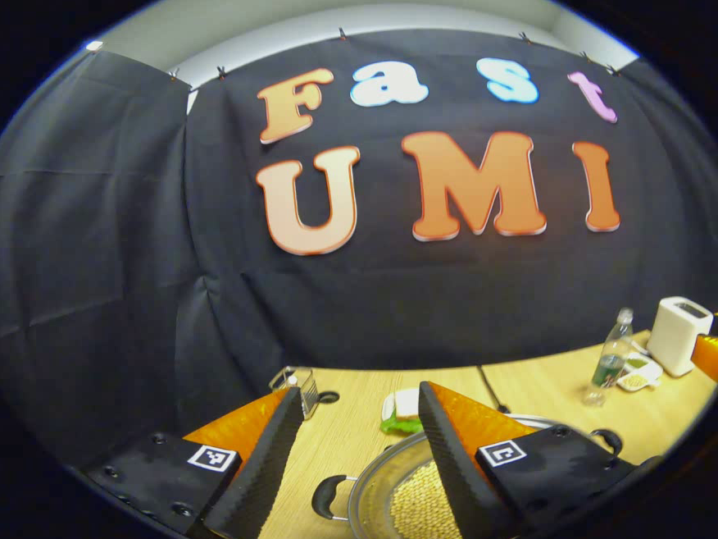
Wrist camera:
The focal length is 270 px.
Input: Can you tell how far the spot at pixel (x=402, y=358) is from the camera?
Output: The spot at pixel (x=402, y=358) sits about 69.4 cm away.
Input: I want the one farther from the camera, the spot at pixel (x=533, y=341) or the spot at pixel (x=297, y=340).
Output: The spot at pixel (x=297, y=340) is the farther one.
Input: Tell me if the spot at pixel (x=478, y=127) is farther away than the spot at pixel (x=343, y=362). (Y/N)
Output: N
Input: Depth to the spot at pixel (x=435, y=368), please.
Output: About 67.0 cm.
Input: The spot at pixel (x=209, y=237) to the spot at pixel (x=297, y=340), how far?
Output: Somewhere around 44.9 cm.
